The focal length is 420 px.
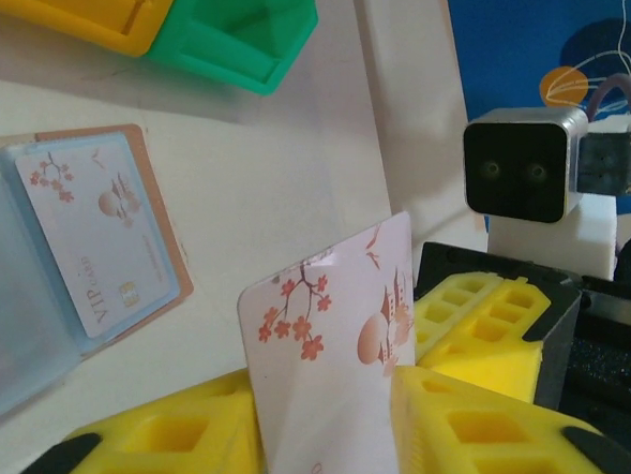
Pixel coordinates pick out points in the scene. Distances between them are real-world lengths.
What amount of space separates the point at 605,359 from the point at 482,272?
0.179 feet

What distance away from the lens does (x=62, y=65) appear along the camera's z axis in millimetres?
209

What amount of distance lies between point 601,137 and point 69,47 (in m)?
0.246

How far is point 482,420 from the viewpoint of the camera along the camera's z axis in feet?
0.235

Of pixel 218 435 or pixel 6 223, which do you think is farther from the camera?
pixel 6 223

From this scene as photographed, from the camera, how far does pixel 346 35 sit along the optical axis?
57.9 cm

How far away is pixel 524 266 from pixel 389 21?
626mm

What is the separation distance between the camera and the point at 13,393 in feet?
0.537

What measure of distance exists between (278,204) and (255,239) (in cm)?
4.8

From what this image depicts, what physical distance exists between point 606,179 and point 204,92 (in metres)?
0.252

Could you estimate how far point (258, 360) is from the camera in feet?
0.248

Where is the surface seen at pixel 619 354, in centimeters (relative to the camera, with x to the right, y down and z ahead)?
(11.4, 4.4, 15.5)

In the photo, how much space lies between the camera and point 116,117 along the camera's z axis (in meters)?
0.232

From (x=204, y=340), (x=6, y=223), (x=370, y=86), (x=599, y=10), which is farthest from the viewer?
(x=370, y=86)

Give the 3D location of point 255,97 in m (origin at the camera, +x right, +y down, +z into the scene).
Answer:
(-0.051, -0.119, 0.357)

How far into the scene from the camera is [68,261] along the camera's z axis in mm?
189

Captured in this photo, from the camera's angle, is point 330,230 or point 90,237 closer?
point 90,237

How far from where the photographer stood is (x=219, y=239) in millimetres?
294

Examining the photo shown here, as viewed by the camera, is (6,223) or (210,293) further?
(210,293)

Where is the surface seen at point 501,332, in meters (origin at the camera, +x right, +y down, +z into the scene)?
(0.059, 0.030, 0.131)

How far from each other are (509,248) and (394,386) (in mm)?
128

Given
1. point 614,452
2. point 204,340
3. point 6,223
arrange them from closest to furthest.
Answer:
point 614,452 < point 6,223 < point 204,340

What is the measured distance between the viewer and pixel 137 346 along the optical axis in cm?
22.6
